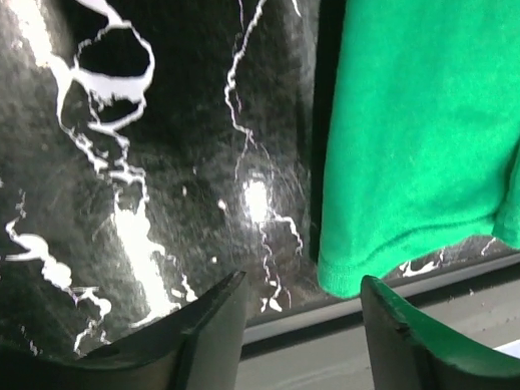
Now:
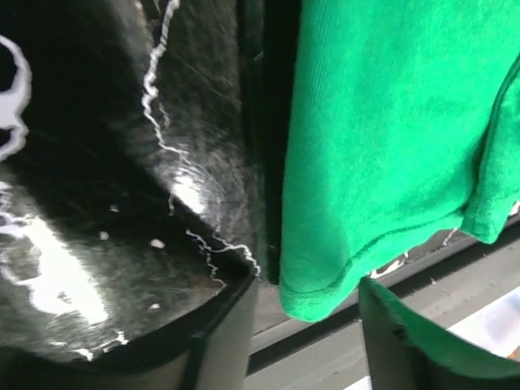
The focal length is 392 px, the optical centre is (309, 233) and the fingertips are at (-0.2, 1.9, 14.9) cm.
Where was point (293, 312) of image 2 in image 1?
[327, 285]
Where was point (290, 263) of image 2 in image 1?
[325, 237]
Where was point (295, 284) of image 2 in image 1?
[329, 257]
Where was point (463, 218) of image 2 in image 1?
[494, 224]
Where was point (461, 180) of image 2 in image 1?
[492, 187]
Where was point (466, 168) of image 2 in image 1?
[498, 177]
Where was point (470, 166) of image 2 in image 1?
[502, 175]
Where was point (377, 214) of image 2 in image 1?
[409, 207]
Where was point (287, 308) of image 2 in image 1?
[322, 281]
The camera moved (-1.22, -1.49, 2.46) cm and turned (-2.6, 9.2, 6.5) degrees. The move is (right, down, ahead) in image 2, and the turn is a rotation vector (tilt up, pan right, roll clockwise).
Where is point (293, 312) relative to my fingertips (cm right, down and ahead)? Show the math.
Same point in image 1: (327, 285)
Lens distortion: small
Without the rotation = (327, 285) rotated by (2.6, -9.2, -6.5) degrees = (269, 268)
Parallax in y = 268 - 312 = -44 px
Pixels from centre = 268 - 233 = 35 px
Depth = (focal length * move down - pixels from centre * move ahead) / parallax = (392 * (-1.49) - 35 * 2.46) / (-44) = (-584.08 - 86.1) / (-44) = -670.18 / (-44) = 15.2 cm
Right of the camera = (x - centre x) * depth / focal length = (293 - 309) * 15.2 / 392 = -0.6 cm
Down from the camera = (y - centre y) * depth / focal length = (312 - 233) * 15.2 / 392 = 3.1 cm
From the fingertips = (right, down, depth) - fingertips = (-0.6, 3.1, 15.2) - (-0.2, 1.9, 14.9) = (-0.4, 1.2, 0.3) cm
Is that point where the fingertips would close? yes
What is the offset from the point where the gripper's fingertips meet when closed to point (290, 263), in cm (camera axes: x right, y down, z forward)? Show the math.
Same point in image 1: (325, 237)
Lens distortion: small
Without the rotation = (325, 237) rotated by (2.6, -9.2, -6.5) degrees = (261, 221)
Parallax in y = 221 - 263 = -42 px
Pixels from centre = 221 - 233 = -12 px
Depth = (focal length * move down - pixels from centre * move ahead) / parallax = (392 * (-1.49) - (-12) * 2.46) / (-42) = (-584.08 - (-29.52)) / (-42) = -554.56 / (-42) = 13.2 cm
Right of the camera = (x - centre x) * depth / focal length = (290 - 309) * 13.2 / 392 = -0.6 cm
Down from the camera = (y - centre y) * depth / focal length = (263 - 233) * 13.2 / 392 = 1.0 cm
From the fingertips = (right, down, depth) - fingertips = (-0.6, 1.0, 13.2) - (-0.2, 1.9, 14.9) = (-0.4, -0.9, -1.7) cm
Is that point where the fingertips would close? no
